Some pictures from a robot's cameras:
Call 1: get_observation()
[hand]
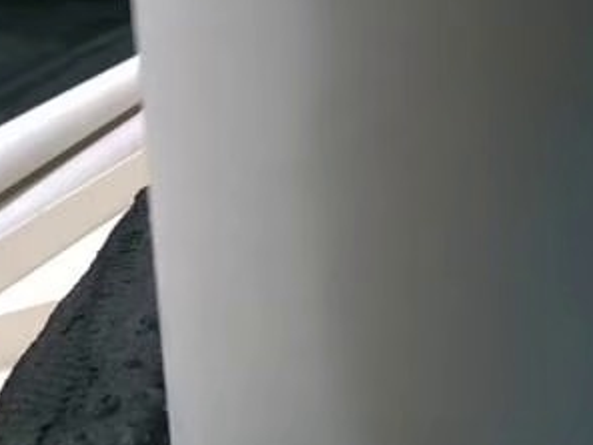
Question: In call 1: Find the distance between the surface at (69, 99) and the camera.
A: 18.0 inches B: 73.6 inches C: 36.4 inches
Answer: A

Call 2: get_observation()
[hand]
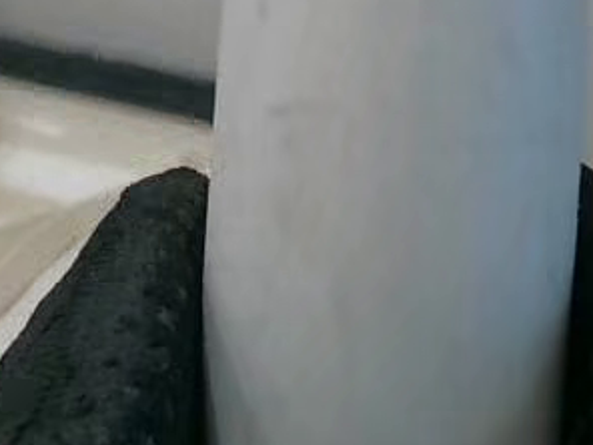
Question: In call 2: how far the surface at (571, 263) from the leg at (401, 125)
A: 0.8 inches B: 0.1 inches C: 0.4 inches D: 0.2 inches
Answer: A

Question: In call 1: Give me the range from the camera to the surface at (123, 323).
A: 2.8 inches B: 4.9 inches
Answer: A

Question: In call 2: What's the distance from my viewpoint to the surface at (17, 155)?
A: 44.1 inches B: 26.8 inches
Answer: B

